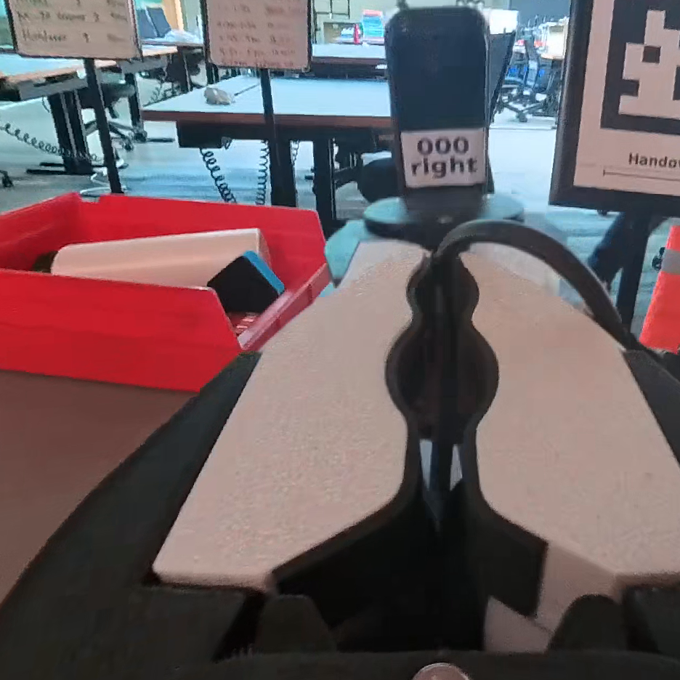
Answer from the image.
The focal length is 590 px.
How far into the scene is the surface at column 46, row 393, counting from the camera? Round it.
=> The depth is 53 centimetres.
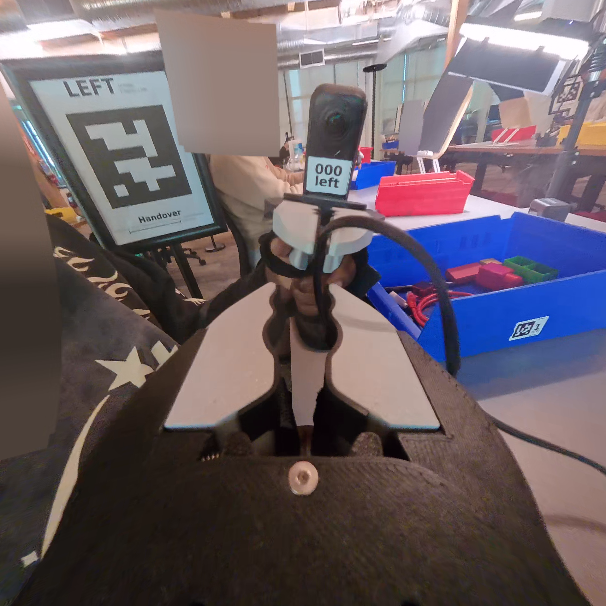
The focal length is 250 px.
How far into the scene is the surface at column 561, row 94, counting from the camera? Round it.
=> The depth is 212 centimetres.
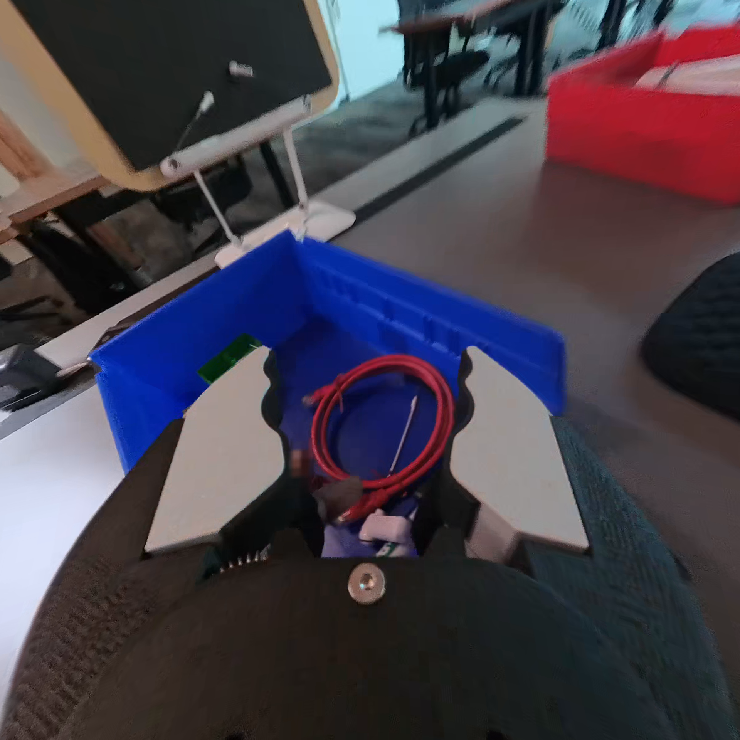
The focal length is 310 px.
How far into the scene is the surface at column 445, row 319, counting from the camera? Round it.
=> The depth is 22 centimetres.
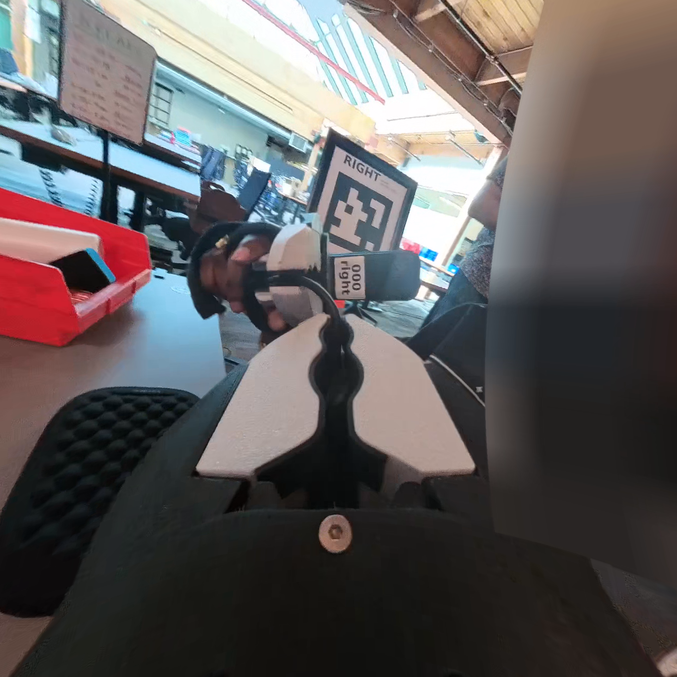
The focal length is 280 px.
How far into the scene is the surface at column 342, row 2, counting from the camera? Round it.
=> The depth is 264 centimetres.
